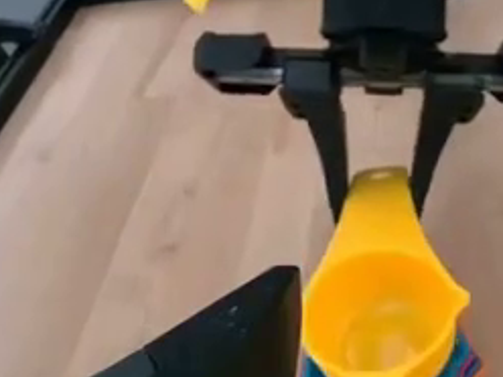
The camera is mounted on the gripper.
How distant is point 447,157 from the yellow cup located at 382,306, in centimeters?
19.4 cm
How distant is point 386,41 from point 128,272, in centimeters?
25.2 cm
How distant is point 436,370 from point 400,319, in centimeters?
3.0 cm
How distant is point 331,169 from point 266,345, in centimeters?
23.7 cm
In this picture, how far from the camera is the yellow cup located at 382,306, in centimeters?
28.0 cm
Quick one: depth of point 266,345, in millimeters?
90 mm
